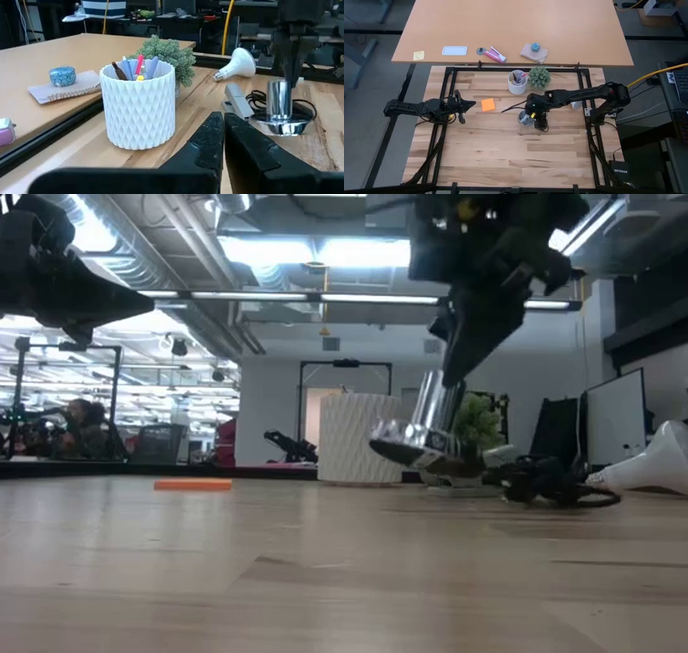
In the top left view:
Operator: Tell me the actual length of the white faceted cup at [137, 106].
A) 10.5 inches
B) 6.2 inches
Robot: B)
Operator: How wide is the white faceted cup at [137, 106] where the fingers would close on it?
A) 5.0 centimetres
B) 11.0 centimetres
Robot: B)
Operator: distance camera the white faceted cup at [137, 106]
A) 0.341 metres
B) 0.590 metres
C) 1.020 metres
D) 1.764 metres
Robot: A)
